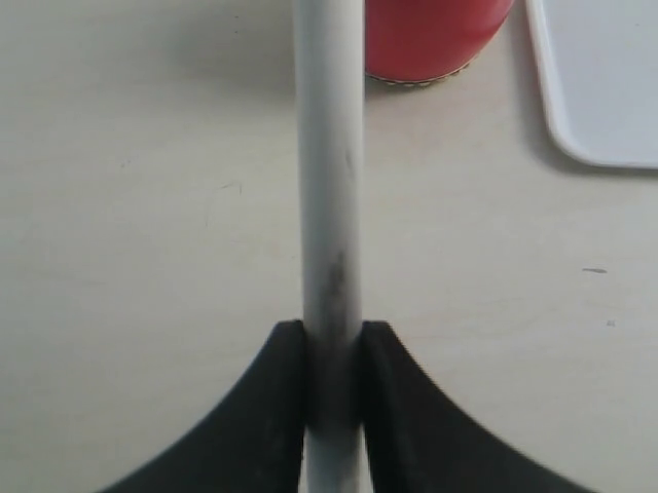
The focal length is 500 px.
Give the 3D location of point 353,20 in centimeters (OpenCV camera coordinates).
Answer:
(0.5, -3.8, 9.6)

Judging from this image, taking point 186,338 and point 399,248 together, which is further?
point 399,248

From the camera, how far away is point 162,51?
1.294ft

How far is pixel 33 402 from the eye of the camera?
0.278m

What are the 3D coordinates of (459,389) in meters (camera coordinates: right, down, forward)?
(0.072, 0.091, 0.278)

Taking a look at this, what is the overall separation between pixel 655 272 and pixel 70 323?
34.7 cm

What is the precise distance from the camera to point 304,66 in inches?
3.87

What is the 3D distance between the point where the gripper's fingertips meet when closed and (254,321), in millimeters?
184

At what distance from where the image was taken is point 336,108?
0.098 metres

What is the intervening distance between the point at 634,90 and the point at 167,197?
33.7cm

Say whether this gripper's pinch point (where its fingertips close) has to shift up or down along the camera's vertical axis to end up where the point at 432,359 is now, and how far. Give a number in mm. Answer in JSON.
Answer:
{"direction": "down", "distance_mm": 45}

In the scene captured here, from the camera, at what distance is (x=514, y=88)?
1.218 feet

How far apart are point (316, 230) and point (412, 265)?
215 mm

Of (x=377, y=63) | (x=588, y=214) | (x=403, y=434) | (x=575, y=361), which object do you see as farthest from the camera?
(x=377, y=63)

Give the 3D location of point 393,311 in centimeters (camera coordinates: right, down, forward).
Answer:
(3.9, 5.2, 29.8)

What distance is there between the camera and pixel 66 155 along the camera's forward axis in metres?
0.352

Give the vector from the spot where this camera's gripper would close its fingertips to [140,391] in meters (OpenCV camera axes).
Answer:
(-0.104, 0.061, 0.160)

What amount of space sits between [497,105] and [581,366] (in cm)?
18.4

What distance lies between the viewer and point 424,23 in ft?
1.014

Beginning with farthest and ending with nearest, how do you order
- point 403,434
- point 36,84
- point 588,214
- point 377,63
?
point 36,84 > point 377,63 > point 588,214 > point 403,434

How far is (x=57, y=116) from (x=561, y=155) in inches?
13.95

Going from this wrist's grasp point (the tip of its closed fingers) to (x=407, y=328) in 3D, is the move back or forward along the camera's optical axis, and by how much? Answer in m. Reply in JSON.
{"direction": "forward", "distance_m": 0.174}

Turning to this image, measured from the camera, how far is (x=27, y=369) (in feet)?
0.940

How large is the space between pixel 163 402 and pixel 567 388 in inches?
8.61

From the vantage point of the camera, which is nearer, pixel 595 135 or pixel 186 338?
pixel 186 338

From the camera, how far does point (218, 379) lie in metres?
0.282
